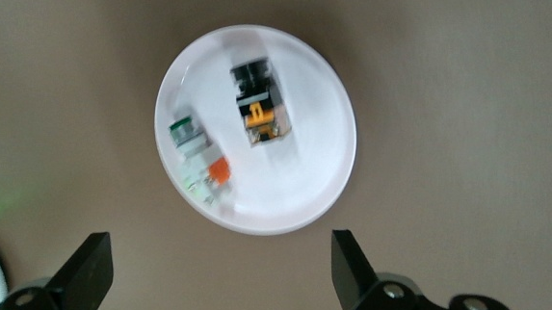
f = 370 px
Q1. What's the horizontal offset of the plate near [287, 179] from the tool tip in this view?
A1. 49 mm to the right

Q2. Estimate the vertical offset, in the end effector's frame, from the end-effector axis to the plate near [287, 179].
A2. 29 mm down

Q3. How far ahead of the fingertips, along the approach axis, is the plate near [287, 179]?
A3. approx. 164 mm

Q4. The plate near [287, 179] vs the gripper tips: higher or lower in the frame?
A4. higher

